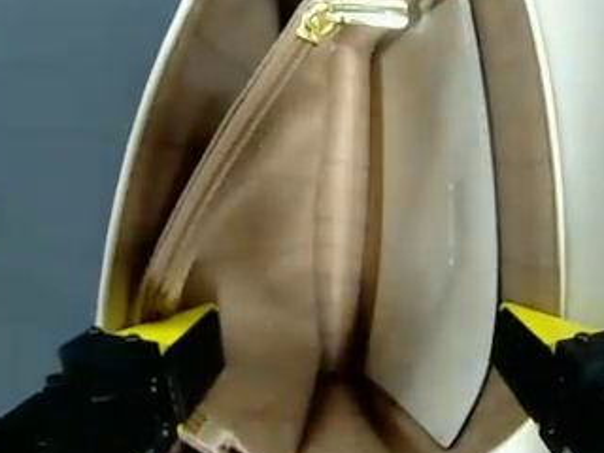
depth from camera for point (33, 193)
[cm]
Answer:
~16.8 centimeters
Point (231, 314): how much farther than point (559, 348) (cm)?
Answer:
~6.3 centimeters
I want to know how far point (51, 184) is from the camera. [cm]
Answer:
~17.0 centimeters
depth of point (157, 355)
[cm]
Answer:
~8.0 centimeters
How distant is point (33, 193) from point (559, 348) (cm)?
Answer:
~21.6 centimeters
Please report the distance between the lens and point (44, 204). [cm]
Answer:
~17.0 centimeters
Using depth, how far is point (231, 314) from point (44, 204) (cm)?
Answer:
~11.5 centimeters
